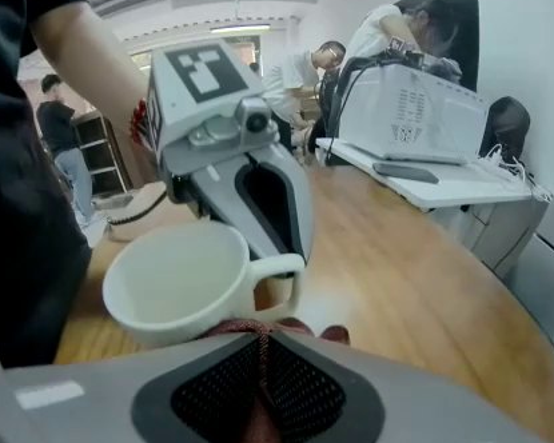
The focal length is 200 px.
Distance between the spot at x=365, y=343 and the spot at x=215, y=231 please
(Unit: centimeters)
That's roughly 16.6 cm.
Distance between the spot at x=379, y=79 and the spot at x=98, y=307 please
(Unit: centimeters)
That's roughly 75.6 cm.
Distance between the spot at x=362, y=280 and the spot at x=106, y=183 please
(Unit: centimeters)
That's roughly 275.0 cm.
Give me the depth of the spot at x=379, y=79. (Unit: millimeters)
Looks like 468 mm.
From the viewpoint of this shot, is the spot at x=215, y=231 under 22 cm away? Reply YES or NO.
YES
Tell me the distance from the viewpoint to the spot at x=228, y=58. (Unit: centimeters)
13.9 cm.
